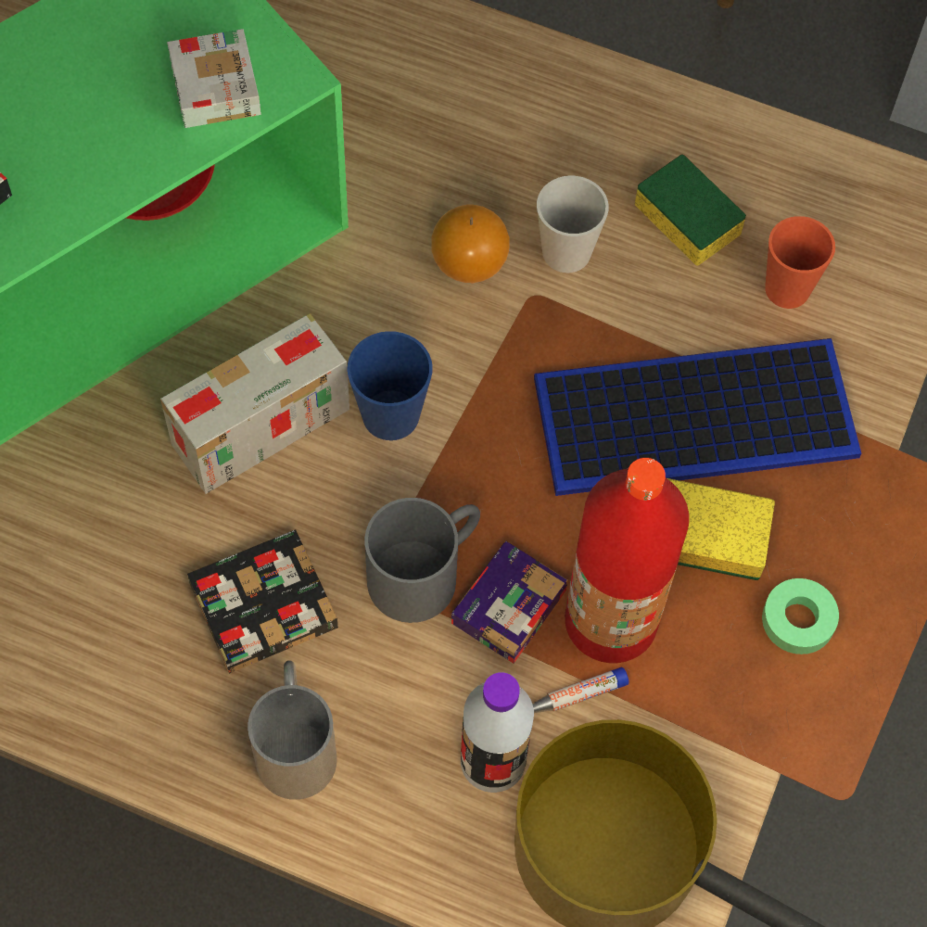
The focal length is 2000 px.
| the bottle located at (625,562) vs the keyboard nearer camera | the bottle |
| longest extent of the keyboard | 0.30 meters |
| the box located at (262,601) width estimate | 0.11 meters |
